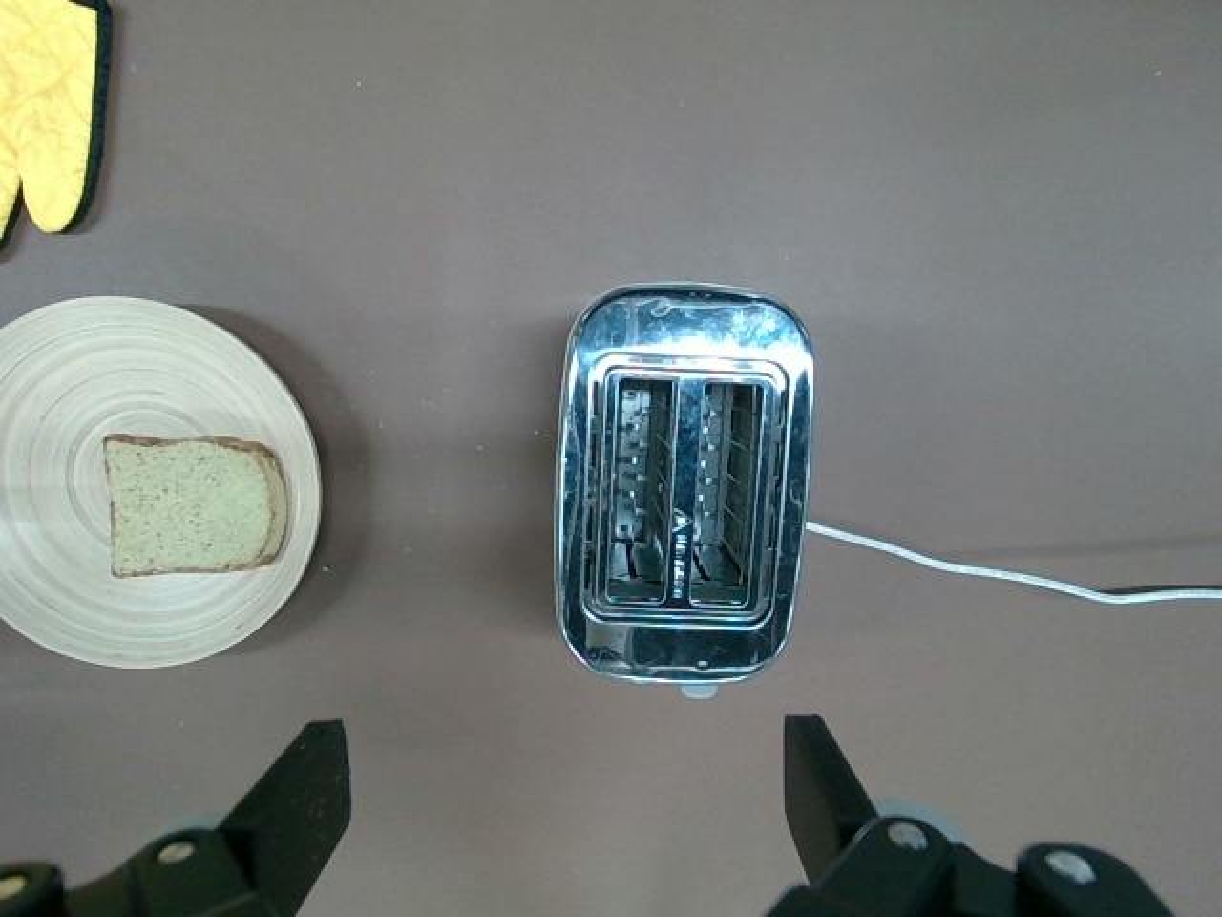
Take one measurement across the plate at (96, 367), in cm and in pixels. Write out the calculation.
Real size: about 30.1 cm
Edge pixels: (160, 304), (160, 665)
Size in pixels = 665 - 304 = 361 px
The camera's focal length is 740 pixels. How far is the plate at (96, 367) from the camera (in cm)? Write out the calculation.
Distance from the camera = focal length * real size / size in pixels = 740 * 30.1 / 361 = 61.7 cm
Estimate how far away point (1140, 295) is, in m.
0.617
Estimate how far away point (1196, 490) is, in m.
0.638
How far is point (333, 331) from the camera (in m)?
0.613
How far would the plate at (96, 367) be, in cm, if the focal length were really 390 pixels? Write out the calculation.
Distance from the camera = focal length * real size / size in pixels = 390 * 30.1 / 361 = 32.5 cm
